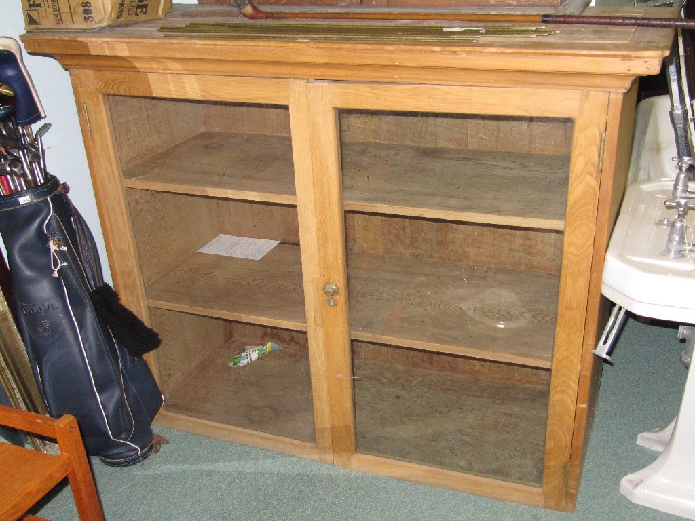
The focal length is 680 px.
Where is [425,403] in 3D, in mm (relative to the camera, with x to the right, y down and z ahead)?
(219, 402, 1913)

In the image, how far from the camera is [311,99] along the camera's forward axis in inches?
55.7

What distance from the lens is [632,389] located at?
212 cm

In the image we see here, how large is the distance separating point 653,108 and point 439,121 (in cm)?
82

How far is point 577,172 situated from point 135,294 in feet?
3.91

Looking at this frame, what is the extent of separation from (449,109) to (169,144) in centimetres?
82

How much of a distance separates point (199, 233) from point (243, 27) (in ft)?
2.46

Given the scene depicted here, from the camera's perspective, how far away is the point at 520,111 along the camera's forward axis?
4.24ft

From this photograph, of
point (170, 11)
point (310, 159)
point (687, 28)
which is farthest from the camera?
point (170, 11)

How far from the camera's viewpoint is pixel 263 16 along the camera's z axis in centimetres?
161

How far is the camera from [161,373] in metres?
2.01

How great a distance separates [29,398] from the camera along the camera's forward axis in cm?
179

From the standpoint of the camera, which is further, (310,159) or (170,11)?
(170,11)

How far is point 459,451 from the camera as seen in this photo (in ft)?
5.93

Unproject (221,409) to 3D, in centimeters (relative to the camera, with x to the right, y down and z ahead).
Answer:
(-38, 45, 204)

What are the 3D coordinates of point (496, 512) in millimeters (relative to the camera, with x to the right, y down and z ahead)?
(373, 631, 1701)

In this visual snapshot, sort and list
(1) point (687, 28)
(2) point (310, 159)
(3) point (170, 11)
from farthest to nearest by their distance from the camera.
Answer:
(3) point (170, 11)
(2) point (310, 159)
(1) point (687, 28)

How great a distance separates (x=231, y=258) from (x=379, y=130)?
0.76 meters

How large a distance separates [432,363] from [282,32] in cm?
102

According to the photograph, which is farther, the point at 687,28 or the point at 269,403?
the point at 269,403

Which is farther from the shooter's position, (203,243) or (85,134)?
(203,243)

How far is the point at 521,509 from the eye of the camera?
1708mm

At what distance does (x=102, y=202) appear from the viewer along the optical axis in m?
1.74
